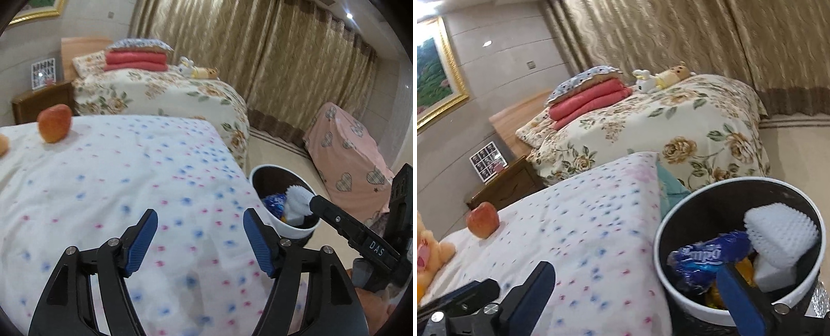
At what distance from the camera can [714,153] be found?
0.79 m

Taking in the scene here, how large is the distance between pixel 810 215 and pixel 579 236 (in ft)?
0.96

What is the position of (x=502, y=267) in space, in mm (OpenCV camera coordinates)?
(-207, 157, 293)

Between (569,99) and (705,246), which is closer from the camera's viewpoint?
(705,246)

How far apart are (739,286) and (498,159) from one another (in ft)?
5.71

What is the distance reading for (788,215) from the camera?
0.17 meters

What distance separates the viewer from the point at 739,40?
136.4cm

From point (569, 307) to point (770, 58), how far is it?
6.484 feet

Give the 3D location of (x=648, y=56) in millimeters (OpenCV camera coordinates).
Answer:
(219, -1080, 1875)

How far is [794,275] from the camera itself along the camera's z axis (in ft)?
0.52

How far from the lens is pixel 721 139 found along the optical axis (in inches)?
29.88

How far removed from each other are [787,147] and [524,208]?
1.39 metres

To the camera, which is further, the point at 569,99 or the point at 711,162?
the point at 569,99

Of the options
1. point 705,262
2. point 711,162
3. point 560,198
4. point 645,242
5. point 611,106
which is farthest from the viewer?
point 611,106

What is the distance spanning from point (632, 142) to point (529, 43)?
194.0cm

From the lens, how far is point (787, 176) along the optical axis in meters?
0.85

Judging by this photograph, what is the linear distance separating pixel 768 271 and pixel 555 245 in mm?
284

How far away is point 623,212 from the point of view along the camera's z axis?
0.29 meters

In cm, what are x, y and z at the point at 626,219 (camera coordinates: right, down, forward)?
(0.5, 6.5, 27.1)

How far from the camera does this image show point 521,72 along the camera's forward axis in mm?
1886

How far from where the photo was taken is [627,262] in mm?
204

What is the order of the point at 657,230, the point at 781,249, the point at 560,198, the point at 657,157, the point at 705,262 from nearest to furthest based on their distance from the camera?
1. the point at 781,249
2. the point at 705,262
3. the point at 657,230
4. the point at 560,198
5. the point at 657,157

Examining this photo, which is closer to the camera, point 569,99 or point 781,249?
point 781,249
